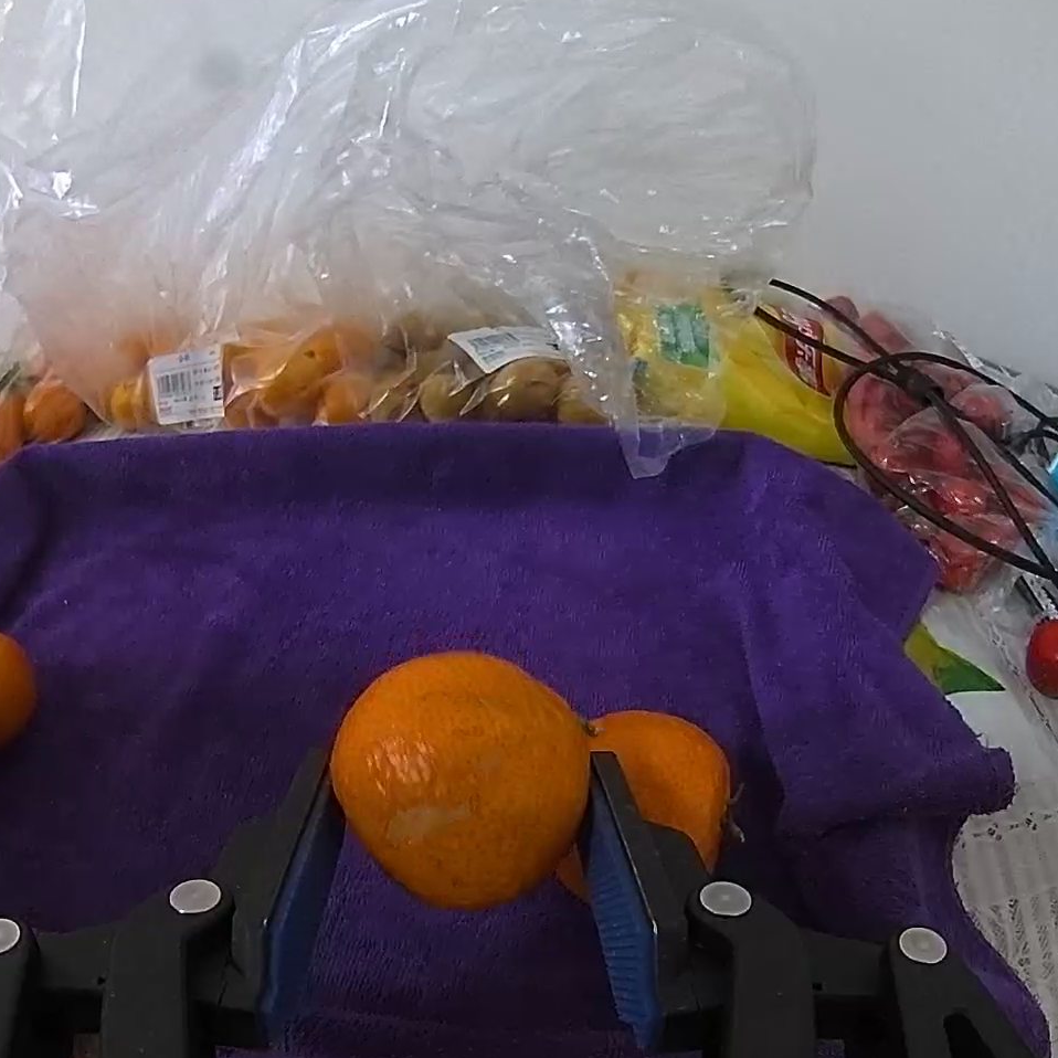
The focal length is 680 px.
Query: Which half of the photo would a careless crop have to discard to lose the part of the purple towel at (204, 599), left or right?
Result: Left
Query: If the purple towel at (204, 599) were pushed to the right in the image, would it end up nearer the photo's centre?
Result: Yes
